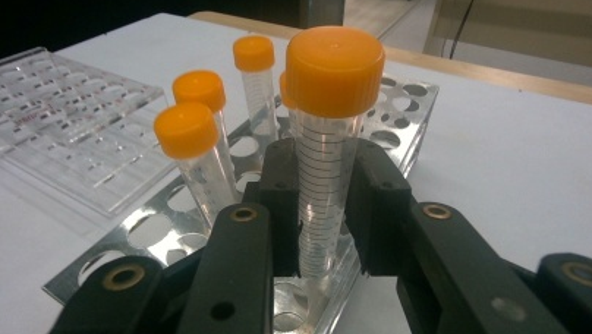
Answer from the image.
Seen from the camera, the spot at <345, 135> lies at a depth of 3 in.
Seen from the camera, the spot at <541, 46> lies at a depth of 49 in.
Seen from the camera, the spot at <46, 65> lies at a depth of 11 in.
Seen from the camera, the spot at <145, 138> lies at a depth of 11 in.
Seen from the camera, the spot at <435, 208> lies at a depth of 3 in.
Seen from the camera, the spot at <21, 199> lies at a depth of 10 in.
